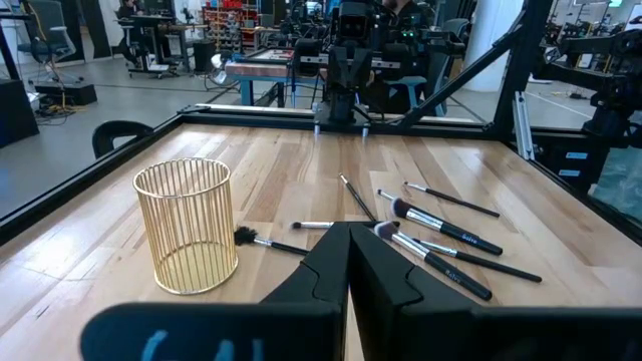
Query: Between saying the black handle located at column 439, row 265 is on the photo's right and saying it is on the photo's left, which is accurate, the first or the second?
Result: the first
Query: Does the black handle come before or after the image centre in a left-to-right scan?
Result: after
